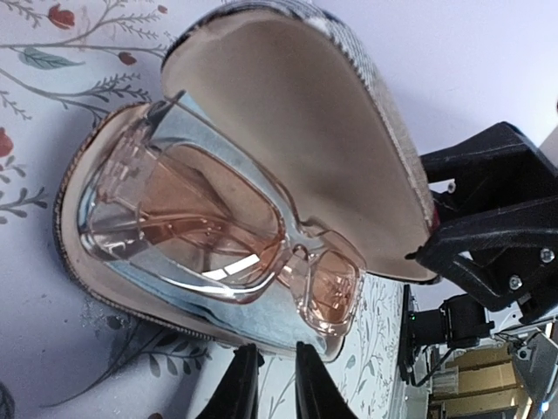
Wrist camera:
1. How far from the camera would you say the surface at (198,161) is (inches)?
3.2
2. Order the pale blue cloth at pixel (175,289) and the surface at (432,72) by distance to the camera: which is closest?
pale blue cloth at pixel (175,289)
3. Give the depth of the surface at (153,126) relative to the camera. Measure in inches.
2.9
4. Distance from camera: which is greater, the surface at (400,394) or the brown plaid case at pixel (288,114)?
surface at (400,394)
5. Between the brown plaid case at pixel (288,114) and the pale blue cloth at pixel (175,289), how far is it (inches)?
2.3
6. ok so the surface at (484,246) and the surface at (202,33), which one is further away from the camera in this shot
surface at (484,246)
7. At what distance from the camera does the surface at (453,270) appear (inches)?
3.9
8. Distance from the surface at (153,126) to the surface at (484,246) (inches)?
4.5
